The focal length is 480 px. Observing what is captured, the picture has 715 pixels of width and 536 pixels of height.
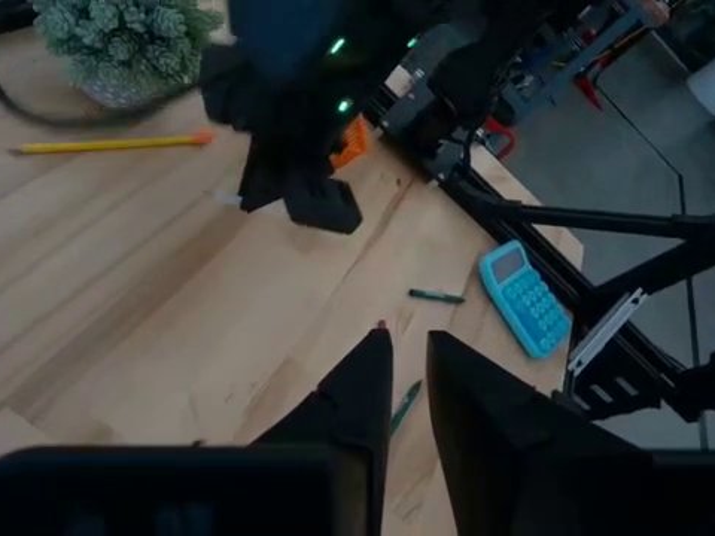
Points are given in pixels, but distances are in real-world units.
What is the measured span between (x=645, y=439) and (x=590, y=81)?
3216mm

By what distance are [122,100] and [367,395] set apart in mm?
460

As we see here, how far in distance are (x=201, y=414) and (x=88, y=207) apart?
19.9cm

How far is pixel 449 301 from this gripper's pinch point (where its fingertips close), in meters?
0.504

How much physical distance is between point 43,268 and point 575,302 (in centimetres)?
68.8

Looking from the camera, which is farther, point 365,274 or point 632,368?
point 632,368

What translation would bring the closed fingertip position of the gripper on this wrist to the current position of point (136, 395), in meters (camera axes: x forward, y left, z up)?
(0.255, 0.179, -0.076)

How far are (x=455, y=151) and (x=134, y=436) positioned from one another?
54.7 centimetres

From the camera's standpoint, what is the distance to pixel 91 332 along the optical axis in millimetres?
368

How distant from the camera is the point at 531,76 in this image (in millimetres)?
2933

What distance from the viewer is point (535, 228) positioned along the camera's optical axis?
803 mm

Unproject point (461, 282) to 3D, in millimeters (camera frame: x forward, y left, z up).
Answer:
(635, -137, -19)

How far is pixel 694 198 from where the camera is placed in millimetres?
4117

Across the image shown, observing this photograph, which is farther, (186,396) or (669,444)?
(669,444)

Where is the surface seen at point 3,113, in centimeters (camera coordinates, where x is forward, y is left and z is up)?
(41.0, 29.7, 13.0)

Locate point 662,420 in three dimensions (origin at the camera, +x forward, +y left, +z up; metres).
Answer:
(2.452, -1.593, -0.798)

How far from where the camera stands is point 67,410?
1.104 ft

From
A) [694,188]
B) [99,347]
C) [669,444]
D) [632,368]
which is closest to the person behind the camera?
[99,347]

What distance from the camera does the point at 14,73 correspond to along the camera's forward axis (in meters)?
0.432

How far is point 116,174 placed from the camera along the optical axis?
44.1 cm

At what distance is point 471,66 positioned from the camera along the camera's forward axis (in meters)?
0.602

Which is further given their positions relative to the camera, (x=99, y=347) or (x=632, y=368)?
(x=632, y=368)

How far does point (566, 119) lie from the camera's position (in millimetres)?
3539

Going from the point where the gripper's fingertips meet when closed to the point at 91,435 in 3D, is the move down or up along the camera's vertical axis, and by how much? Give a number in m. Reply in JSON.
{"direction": "down", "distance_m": 0.097}

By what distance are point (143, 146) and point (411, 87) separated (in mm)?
432

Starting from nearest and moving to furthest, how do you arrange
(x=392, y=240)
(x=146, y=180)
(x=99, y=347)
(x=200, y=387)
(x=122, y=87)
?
(x=99, y=347) < (x=200, y=387) < (x=122, y=87) < (x=146, y=180) < (x=392, y=240)

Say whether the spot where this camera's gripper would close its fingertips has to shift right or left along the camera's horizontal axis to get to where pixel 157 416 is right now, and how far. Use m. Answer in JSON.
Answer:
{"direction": "left", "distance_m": 0.164}
